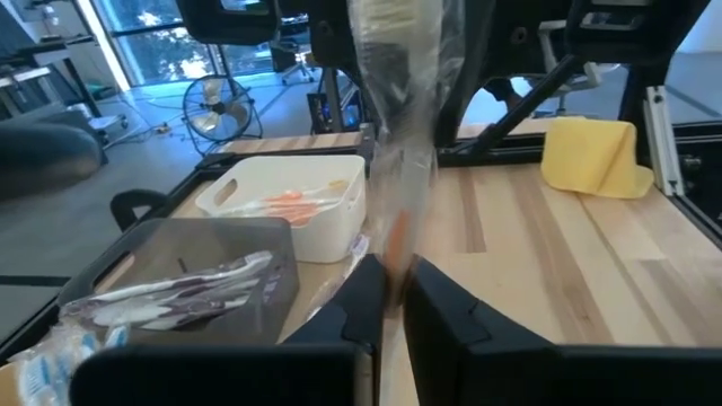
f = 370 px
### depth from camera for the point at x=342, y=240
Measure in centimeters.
In camera coordinates, the point at x=342, y=240 has a depth of 43.4 centimeters.

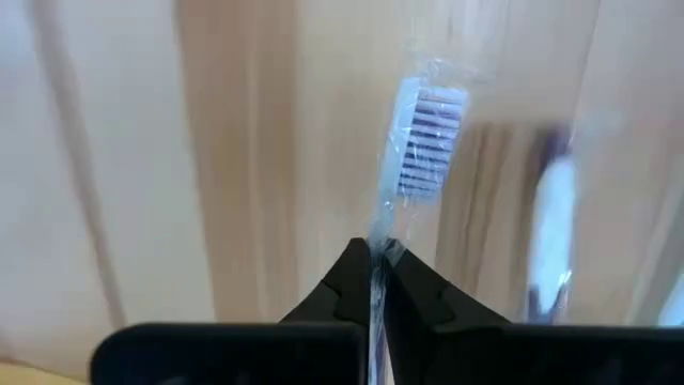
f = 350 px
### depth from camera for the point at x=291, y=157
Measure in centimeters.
In camera coordinates, the point at x=291, y=157 has a depth of 12.2 centimeters.

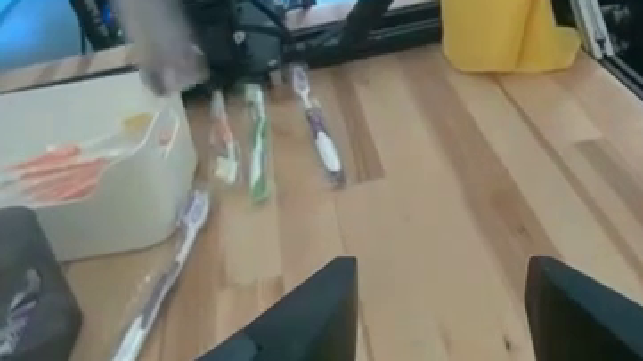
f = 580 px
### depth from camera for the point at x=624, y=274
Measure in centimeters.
In camera coordinates, the point at x=624, y=274 has a depth of 32.5 centimeters.

